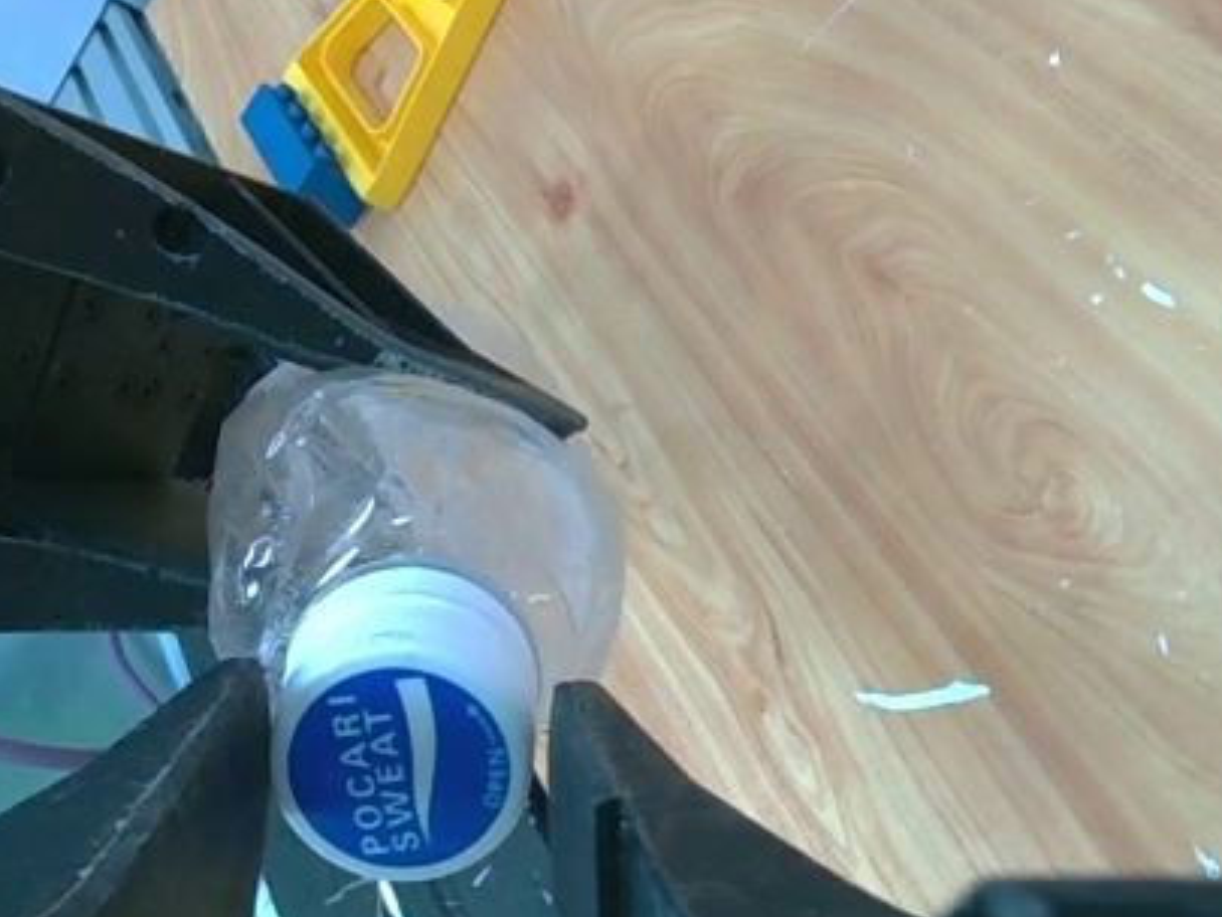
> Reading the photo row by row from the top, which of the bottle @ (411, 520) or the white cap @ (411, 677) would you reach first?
The bottle
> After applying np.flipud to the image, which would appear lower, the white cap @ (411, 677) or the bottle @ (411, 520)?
The bottle
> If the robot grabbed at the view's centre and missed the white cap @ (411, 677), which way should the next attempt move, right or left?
Left
